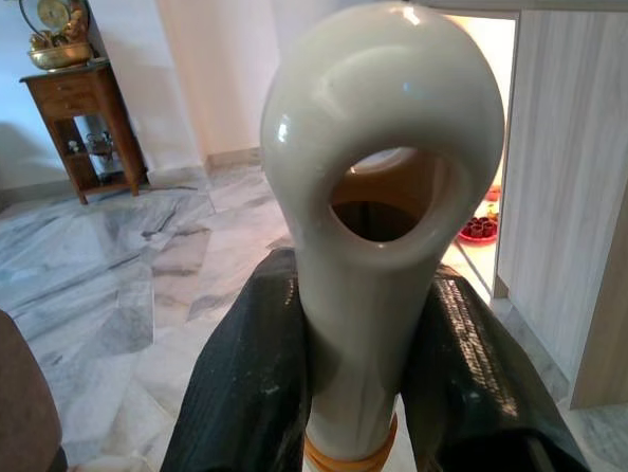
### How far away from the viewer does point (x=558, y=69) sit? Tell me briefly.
It's about 79.8cm away.

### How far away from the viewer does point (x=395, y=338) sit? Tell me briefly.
It's about 7.0cm away.

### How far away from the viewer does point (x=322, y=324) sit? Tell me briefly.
It's about 6.8cm away.

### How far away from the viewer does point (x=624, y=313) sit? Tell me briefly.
It's about 78.5cm away.

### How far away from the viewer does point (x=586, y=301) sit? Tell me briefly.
It's about 80.4cm away.

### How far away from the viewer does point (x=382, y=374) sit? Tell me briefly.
It's about 7.6cm away.

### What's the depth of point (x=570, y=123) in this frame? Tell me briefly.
Roughly 78.3cm.

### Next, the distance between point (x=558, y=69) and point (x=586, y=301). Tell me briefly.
It comes to 43.9cm.

